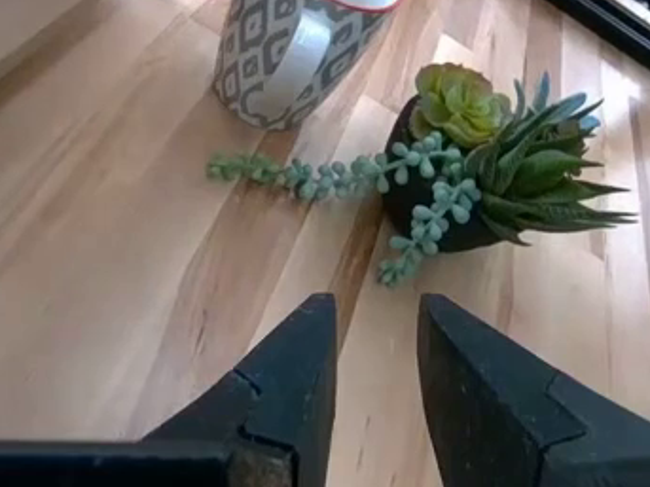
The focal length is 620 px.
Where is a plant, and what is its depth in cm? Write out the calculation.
Position in the image: (461, 108)
Edge pixels: (420, 100), (508, 112)
Size in pixels = √((508 − 420)² + (112 − 100)²) = 89 px
Physical size ≈ 5.3 cm
Distance = focal length × physical size / size in pixels = 620 × 5.3 / 89 = 36.9 cm
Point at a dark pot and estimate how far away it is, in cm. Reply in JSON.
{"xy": [465, 237], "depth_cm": 33.7}
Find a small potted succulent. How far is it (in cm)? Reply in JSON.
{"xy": [478, 165], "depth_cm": 32.0}
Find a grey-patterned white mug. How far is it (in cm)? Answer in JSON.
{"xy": [271, 88], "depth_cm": 32.1}
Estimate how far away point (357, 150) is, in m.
0.405
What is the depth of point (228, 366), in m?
0.278
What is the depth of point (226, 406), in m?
0.066
